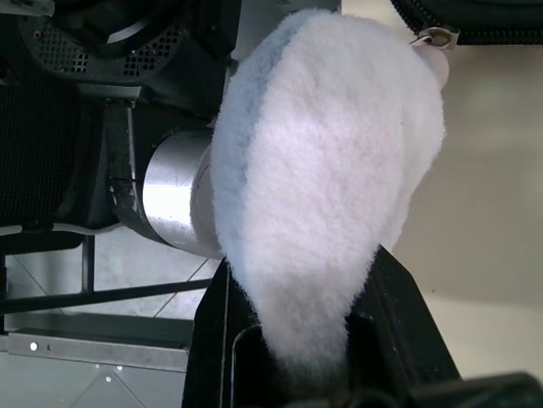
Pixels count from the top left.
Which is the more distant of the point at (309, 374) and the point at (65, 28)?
the point at (65, 28)

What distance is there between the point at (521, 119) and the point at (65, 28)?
0.199 m

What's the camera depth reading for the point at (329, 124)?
0.058 m

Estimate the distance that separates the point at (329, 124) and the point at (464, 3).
0.110 m

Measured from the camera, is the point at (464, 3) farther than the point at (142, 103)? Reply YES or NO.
NO

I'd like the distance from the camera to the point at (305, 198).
0.058 m

